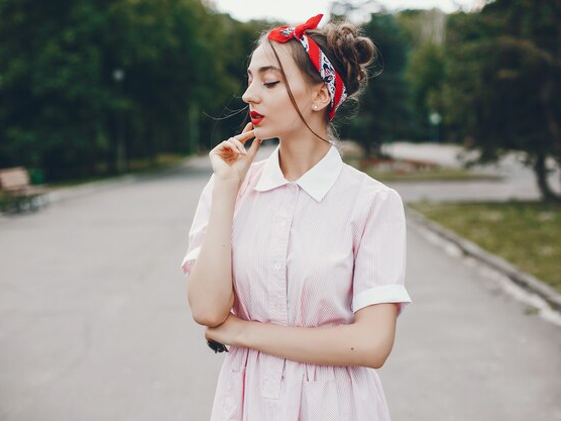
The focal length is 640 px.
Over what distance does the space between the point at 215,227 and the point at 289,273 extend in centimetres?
23

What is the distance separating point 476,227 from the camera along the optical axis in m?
11.8

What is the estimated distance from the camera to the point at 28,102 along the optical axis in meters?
27.9

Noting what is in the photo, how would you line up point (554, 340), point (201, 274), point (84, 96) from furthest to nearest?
point (84, 96) → point (554, 340) → point (201, 274)

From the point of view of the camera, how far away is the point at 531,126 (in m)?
15.4

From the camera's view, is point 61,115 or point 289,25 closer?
point 289,25

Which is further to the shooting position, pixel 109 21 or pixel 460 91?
pixel 109 21

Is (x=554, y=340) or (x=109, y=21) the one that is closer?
(x=554, y=340)

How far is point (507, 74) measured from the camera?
14.5 m

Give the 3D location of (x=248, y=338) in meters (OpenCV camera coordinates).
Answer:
(-0.08, 0.34, 1.70)

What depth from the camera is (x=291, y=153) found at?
1.84 meters

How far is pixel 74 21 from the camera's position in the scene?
27.3 m

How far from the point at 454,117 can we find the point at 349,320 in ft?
50.0

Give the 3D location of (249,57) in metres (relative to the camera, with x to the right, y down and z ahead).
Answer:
(-0.10, -0.49, 2.05)

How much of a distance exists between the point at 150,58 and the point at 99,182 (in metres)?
7.29

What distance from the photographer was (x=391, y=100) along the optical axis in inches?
1306

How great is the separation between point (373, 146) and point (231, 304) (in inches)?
1277

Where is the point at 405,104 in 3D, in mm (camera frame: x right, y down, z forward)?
(6518, -5541, 33354)

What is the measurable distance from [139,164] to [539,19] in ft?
104

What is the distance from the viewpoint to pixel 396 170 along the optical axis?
92.2ft

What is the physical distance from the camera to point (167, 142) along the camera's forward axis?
58.8 m

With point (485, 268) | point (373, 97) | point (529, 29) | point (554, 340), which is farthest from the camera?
point (373, 97)

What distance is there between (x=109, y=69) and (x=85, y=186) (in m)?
9.28
